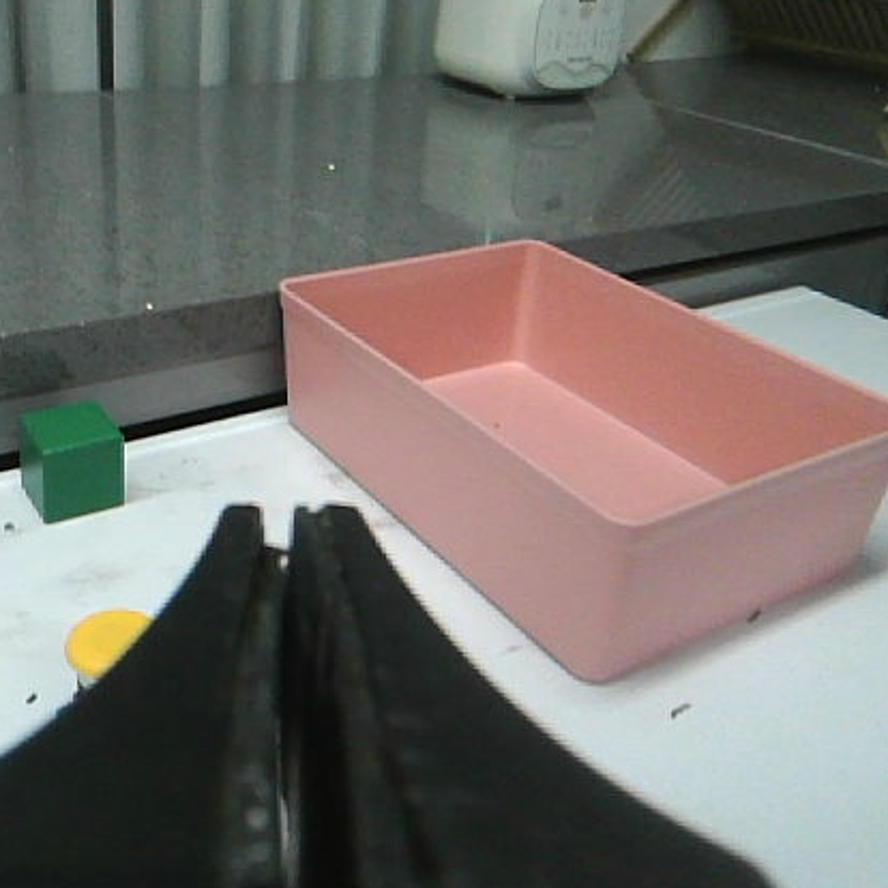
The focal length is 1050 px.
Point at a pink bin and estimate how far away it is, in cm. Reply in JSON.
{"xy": [640, 475], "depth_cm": 70.1}
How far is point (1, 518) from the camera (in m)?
0.616
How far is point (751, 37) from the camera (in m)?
1.739
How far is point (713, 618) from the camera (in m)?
0.548
